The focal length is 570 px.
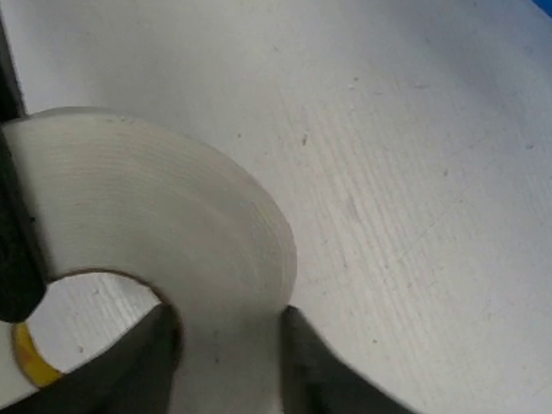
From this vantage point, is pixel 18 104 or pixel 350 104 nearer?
pixel 18 104

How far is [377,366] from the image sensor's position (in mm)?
262

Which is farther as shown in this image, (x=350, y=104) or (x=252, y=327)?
(x=350, y=104)

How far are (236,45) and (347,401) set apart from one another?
19.6 cm

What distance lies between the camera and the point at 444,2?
253 millimetres

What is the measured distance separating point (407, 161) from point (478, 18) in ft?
0.220

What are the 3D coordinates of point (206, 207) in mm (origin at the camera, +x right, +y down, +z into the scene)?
(-16, 0, 129)

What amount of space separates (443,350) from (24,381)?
0.628 feet

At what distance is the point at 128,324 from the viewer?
0.841 ft

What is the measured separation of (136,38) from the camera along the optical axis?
0.816 ft

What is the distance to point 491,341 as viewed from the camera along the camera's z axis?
263mm

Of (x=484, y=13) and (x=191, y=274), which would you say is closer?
(x=191, y=274)

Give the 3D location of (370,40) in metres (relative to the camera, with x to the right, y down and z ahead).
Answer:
(0.040, -0.071, 0.253)

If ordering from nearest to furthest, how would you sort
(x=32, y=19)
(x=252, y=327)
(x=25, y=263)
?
(x=25, y=263), (x=252, y=327), (x=32, y=19)

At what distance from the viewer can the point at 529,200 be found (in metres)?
0.260

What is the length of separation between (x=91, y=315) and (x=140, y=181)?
15.1cm

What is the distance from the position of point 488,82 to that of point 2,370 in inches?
8.73

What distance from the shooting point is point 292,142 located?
0.254m

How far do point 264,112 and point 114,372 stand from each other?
6.89 inches

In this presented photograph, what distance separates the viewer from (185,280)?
0.434 ft

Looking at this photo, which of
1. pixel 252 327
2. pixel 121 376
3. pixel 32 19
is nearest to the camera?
pixel 121 376

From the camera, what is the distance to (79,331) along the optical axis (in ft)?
0.838

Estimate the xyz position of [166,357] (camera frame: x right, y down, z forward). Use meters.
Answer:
(-0.022, 0.031, 0.113)
